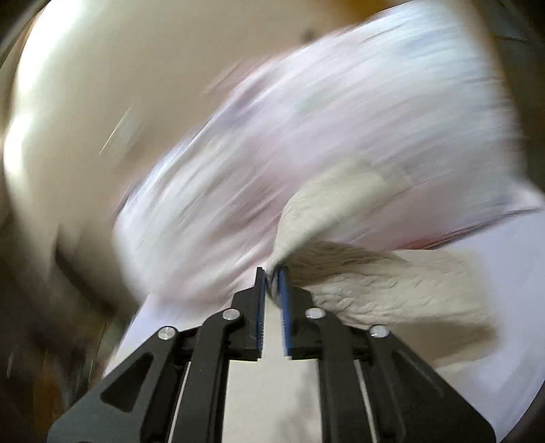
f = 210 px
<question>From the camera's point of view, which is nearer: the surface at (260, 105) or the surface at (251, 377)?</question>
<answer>The surface at (251, 377), by the look of it.</answer>
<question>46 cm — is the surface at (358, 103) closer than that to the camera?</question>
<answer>yes</answer>
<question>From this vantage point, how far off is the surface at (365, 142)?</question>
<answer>22.7 cm.</answer>
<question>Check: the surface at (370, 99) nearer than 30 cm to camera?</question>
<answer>yes</answer>
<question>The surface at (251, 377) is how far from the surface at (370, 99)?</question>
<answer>About 40.9 cm.</answer>
